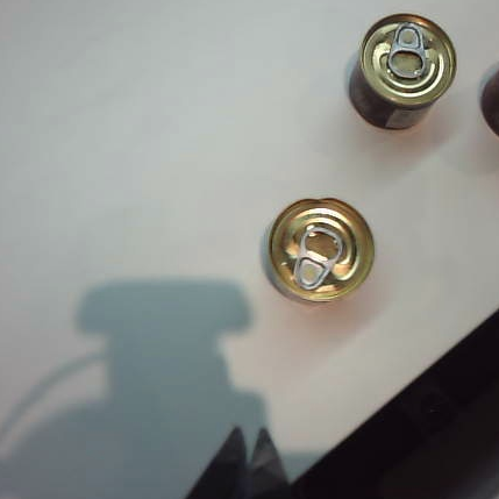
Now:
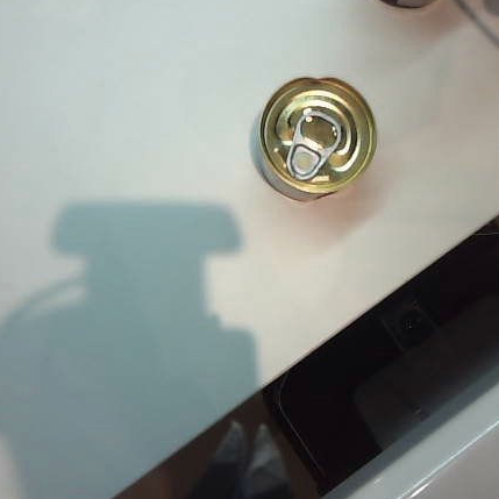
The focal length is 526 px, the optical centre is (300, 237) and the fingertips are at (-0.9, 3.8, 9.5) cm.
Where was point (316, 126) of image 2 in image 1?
[319, 240]
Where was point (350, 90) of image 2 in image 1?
[349, 208]
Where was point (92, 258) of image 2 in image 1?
[112, 338]
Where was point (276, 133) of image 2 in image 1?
[283, 248]
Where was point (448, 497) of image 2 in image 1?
out of view
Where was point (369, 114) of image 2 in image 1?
[367, 229]
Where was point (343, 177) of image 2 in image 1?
[346, 285]
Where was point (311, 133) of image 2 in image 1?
[314, 246]
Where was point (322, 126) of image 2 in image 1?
[325, 240]
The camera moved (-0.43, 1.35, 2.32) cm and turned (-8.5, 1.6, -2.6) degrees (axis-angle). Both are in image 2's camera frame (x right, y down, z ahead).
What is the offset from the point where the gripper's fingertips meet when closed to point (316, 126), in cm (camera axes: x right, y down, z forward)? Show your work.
Match in image 1: (319, 240)
Lens distortion: small
With the camera's turn undone = (319, 240) rotated by (8.5, -1.6, 2.6) degrees = (306, 162)
Parallax in y = 162 - 126 = 36 px
Pixels from centre = 162 - 237 = -75 px
Depth = (focal length * move down - pixels from centre * move ahead) / parallax = (526 * 1.35 - (-75) * 2.32) / 36 = (710.1 - (-174)) / 36 = 884.1 / 36 = 24.6 cm
Right of the camera = (x - centre x) * depth / focal length = (316 - 300) * 24.6 / 526 = 0.7 cm
Down from the camera = (y - centre y) * depth / focal length = (126 - 237) * 24.6 / 526 = -5.2 cm
Offset = (right, down, depth) - fingertips = (0.7, -5.2, 24.6) - (-0.9, 3.8, 9.5) = (1.6, -9.0, 15.1) cm
Would closing now pinch that exact spot? no
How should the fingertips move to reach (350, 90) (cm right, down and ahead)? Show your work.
Match in image 1: (349, 208)
Lens distortion: small
With the camera's turn undone = (349, 208) rotated by (8.5, -1.6, 2.6) degrees = (338, 131)
Parallax in y = 131 - 90 = 41 px
Pixels from centre = 131 - 237 = -106 px
Depth = (focal length * move down - pixels from centre * move ahead) / parallax = (526 * 1.35 - (-106) * 2.32) / 41 = (710.1 - (-245.92)) / 41 = 956.02 / 41 = 23.3 cm
Right of the camera = (x - centre x) * depth / focal length = (350 - 300) * 23.3 / 526 = 2.2 cm
Down from the camera = (y - centre y) * depth / focal length = (90 - 237) * 23.3 / 526 = -6.5 cm
Offset = (right, down, depth) - fingertips = (2.2, -6.5, 23.3) - (-0.9, 3.8, 9.5) = (3.1, -10.3, 13.8) cm
Would closing now pinch that exact spot? no
